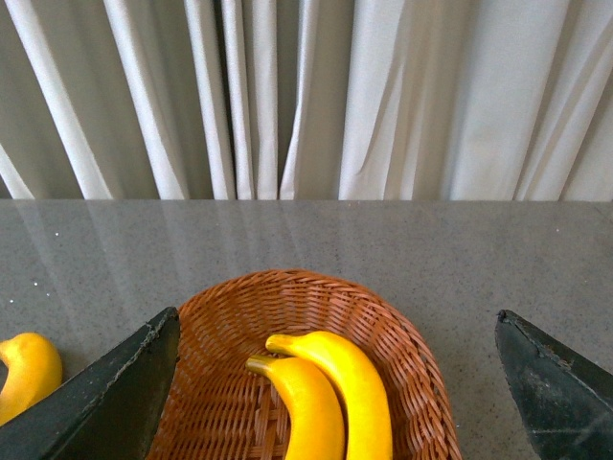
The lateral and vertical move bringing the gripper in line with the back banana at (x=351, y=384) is 0.025 m to the right and 0.175 m down.
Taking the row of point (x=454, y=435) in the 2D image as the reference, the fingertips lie above it.
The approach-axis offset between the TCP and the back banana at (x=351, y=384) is 0.118 m.
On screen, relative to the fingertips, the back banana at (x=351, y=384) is lower.
